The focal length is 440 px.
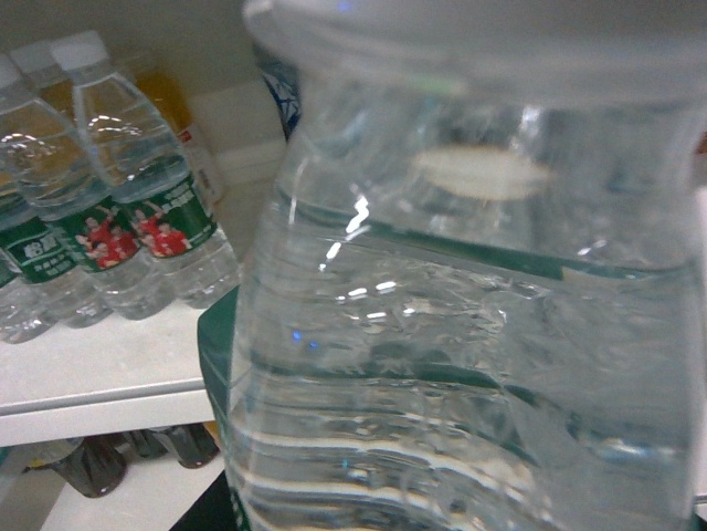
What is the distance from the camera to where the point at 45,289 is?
390 mm

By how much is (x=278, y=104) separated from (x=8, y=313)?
12.92 inches

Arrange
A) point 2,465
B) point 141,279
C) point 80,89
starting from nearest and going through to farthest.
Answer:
1. point 80,89
2. point 141,279
3. point 2,465

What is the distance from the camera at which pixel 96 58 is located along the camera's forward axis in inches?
11.45

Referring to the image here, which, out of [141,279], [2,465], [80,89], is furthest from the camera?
[2,465]

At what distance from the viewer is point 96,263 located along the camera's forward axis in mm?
364

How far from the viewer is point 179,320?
0.40m

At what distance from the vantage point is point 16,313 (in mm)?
410

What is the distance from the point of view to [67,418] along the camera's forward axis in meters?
0.35

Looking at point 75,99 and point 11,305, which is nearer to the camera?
point 75,99

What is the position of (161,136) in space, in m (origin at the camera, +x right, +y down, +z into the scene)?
(-0.150, -0.105, 0.328)

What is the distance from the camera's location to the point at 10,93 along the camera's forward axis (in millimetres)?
307

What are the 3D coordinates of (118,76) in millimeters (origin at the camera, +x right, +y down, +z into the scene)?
(-175, -144, 314)

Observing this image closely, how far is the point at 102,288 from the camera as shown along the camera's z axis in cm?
38.7

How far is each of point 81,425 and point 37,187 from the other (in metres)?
0.19

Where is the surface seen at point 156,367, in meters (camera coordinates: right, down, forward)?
(-0.167, 0.074, 0.356)

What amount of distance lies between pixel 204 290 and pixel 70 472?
0.39 m

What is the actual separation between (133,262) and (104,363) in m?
0.09

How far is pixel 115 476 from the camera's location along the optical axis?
62.0 centimetres

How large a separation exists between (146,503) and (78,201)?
1.481 feet

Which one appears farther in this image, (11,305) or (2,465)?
(2,465)
